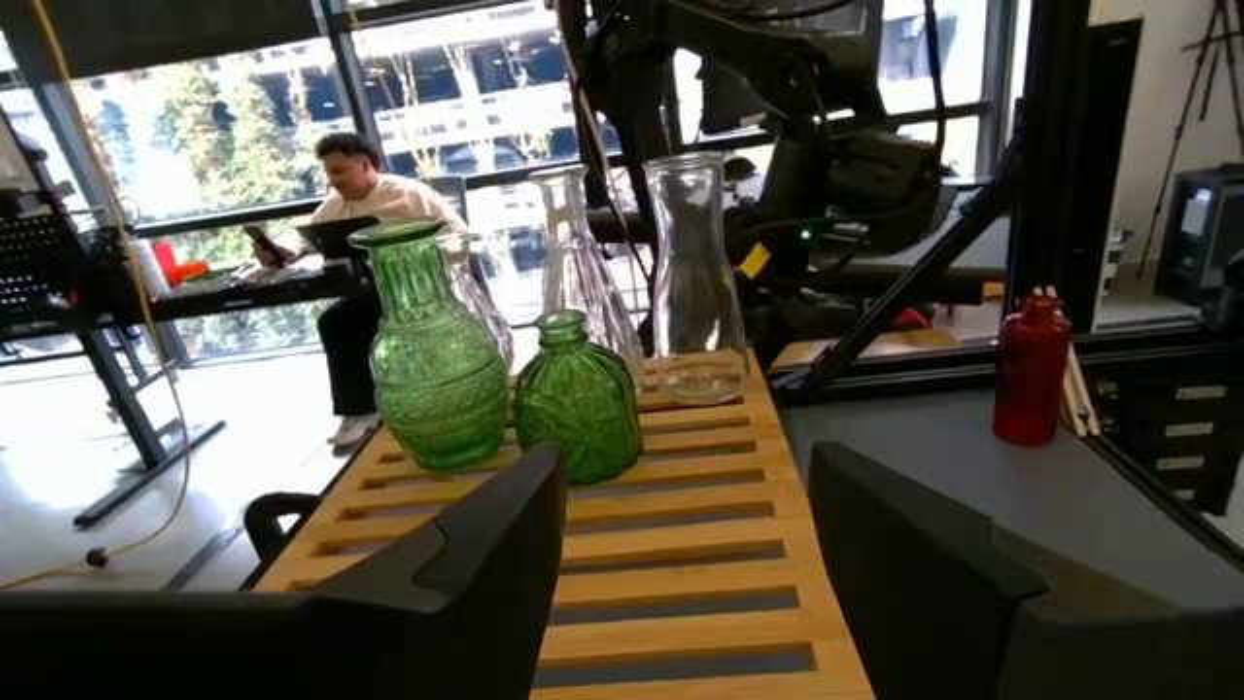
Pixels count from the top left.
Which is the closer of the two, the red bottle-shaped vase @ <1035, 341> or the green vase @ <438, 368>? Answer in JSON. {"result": "green vase"}
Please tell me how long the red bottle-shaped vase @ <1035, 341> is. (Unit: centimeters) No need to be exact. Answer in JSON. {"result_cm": 14}
